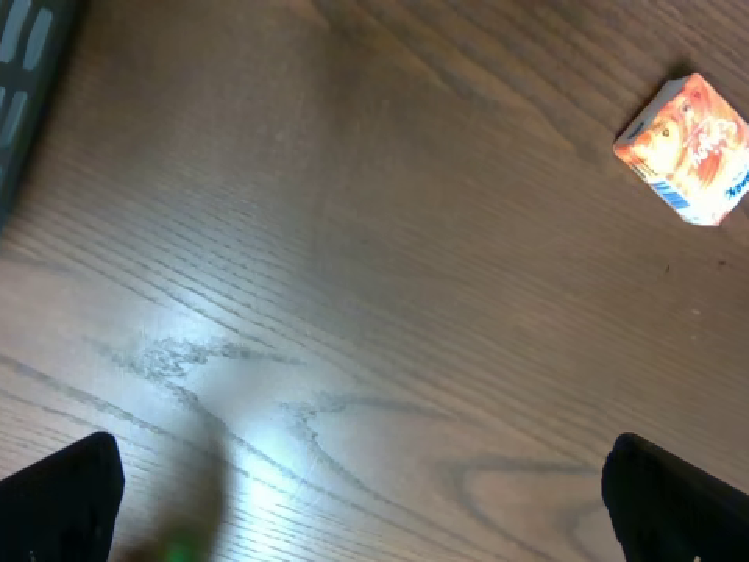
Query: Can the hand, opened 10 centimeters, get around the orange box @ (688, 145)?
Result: Yes.
